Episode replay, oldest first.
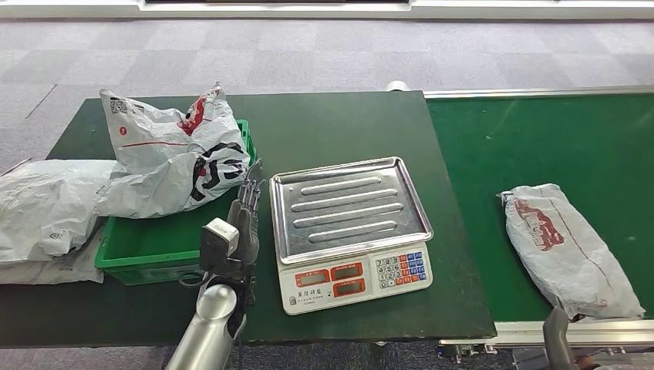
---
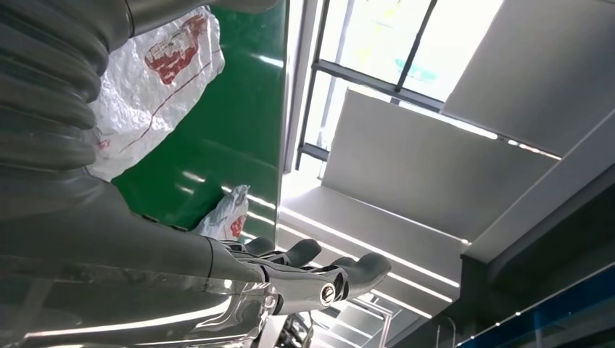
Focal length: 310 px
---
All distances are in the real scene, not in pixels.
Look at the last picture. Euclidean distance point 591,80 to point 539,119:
0.41 metres.
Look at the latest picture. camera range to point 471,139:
2.88 metres.
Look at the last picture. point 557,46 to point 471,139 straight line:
0.92 metres.
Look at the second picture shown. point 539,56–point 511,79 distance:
0.22 metres.
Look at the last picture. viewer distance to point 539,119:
2.56 metres.
